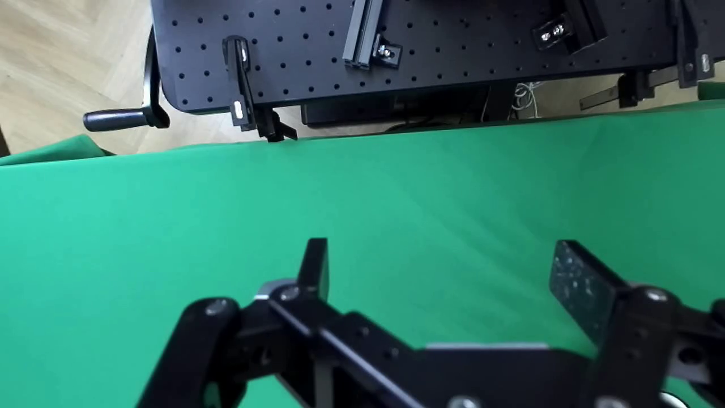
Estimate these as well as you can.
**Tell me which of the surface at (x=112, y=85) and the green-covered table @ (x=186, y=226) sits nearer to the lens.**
The green-covered table @ (x=186, y=226).

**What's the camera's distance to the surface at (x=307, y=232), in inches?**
Its depth is about 20.1 inches.

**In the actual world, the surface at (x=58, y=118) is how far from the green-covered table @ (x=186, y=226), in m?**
roughly 1.166 meters

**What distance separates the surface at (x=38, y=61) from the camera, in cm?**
Roughly 132.5 centimeters.

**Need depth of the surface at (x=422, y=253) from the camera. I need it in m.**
0.505 meters or so.

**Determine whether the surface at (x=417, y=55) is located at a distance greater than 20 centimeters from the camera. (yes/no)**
yes

